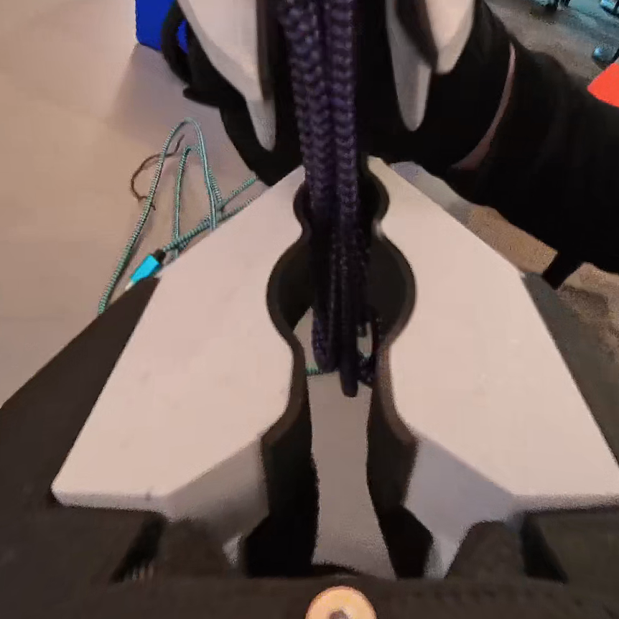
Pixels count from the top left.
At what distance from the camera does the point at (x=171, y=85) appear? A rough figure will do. About 18 in.
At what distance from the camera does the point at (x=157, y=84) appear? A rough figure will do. About 18 in.
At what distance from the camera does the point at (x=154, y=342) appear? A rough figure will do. About 3 in.
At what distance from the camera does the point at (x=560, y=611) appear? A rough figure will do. About 2 in.
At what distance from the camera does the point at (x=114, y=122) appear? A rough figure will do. About 16 in.
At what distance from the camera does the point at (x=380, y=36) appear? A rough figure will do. About 6 in.
